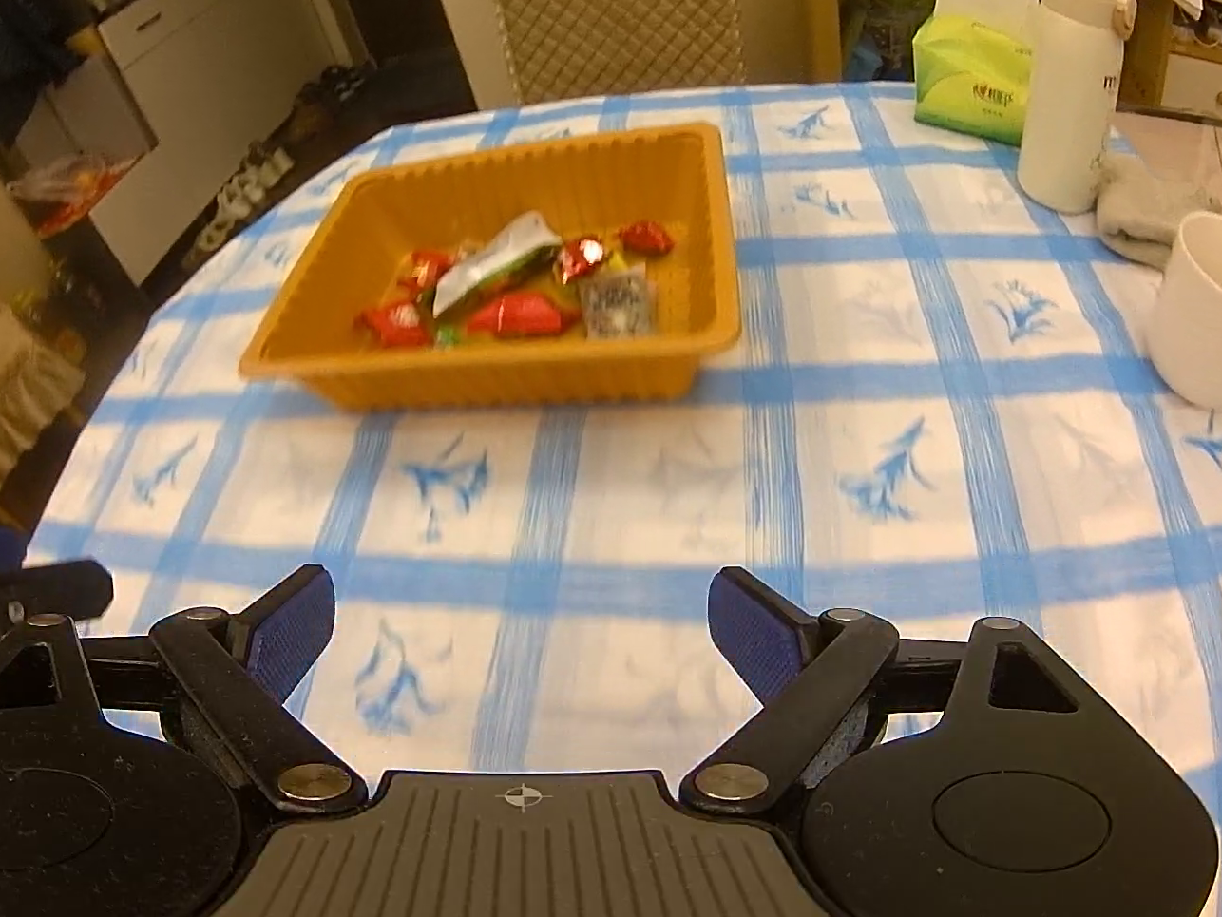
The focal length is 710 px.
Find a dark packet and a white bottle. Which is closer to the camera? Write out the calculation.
Dark packet: at (619, 306), depth ≈ 40.1 cm
White bottle: at (1071, 82), depth ≈ 32.5 cm
Comparison: 32.5 < 40.1
Answer: white bottle
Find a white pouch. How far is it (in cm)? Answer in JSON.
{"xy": [489, 262], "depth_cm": 46.1}
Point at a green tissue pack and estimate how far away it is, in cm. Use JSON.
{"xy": [971, 77], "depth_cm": 43.6}
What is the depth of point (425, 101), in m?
2.679
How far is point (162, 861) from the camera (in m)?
0.043
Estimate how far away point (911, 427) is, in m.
0.324
